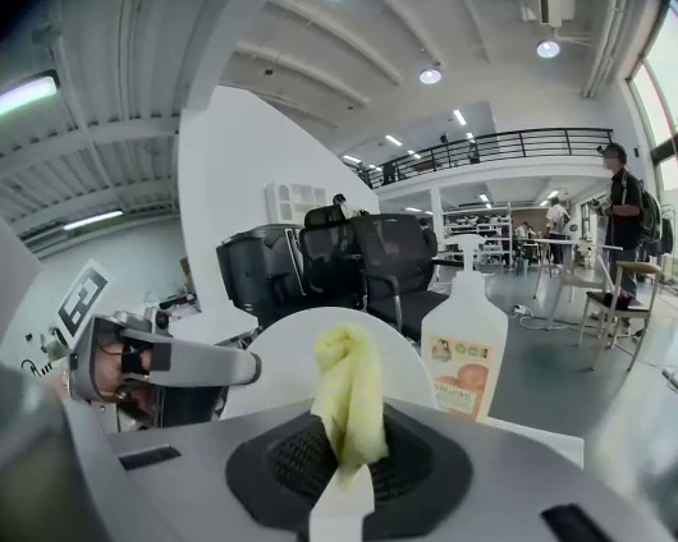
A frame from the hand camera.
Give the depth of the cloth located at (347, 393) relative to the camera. 7.7 cm
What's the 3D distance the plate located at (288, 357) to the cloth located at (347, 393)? 6.8 cm
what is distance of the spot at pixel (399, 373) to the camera 11.3 cm
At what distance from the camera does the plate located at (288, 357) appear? 13.1 cm
